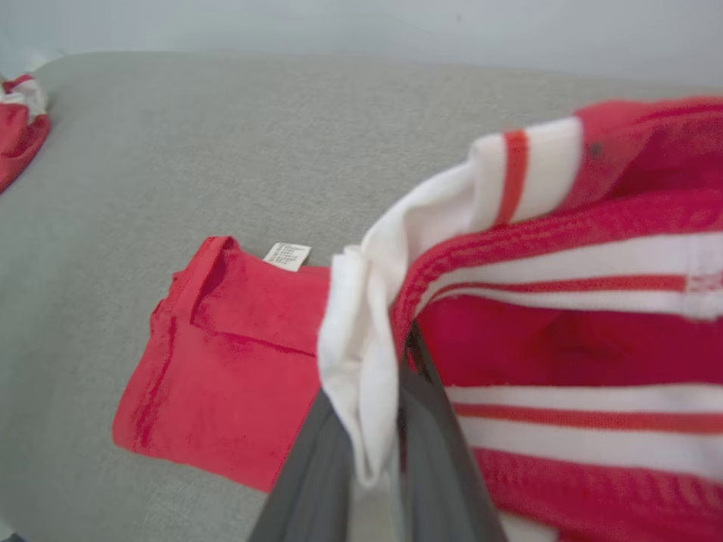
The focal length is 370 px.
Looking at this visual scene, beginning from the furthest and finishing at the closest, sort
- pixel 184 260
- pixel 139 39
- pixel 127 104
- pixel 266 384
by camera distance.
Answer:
1. pixel 139 39
2. pixel 127 104
3. pixel 184 260
4. pixel 266 384

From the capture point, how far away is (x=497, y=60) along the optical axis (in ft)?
1.802

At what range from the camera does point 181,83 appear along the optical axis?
1.327 ft

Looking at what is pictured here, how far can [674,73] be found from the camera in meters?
0.460

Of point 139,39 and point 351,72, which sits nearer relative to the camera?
point 351,72

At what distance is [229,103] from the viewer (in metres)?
0.370

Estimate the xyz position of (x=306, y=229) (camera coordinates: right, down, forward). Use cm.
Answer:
(-4.0, -3.1, 27.9)

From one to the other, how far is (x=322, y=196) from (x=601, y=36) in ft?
1.512

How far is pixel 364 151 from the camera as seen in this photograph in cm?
30.2

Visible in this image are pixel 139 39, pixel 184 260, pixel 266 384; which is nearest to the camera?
pixel 266 384

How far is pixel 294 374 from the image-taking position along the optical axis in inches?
8.81

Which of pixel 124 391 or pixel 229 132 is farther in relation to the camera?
pixel 229 132

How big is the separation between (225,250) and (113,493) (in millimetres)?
167

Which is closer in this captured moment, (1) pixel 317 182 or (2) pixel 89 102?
(1) pixel 317 182

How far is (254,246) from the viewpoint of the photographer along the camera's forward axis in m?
0.283

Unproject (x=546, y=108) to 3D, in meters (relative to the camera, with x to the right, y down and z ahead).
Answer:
(0.151, -0.133, 0.292)

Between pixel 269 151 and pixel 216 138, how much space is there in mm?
62

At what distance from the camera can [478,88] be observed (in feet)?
1.041

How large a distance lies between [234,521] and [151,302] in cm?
16.3

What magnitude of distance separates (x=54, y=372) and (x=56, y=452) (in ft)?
0.194

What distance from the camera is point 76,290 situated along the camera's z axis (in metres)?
0.310

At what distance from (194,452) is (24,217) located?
309 millimetres

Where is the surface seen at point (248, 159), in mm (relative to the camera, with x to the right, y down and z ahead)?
(-97, -96, 326)
